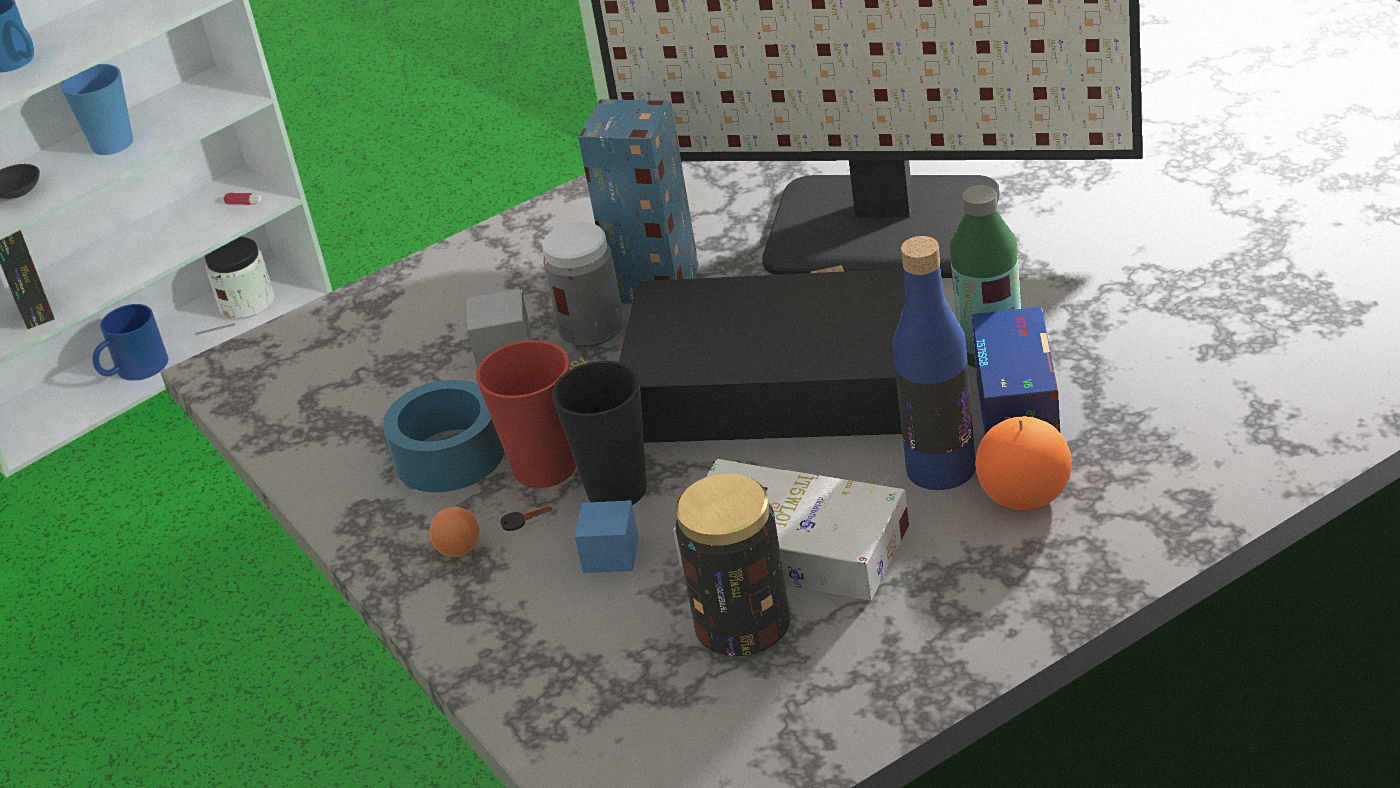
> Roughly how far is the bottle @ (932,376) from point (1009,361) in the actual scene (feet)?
0.4 feet
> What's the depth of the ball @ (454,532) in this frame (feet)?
6.3 feet
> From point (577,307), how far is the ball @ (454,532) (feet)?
1.0 feet
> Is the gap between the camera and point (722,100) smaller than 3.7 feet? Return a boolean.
false
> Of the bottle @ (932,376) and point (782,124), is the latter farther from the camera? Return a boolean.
true
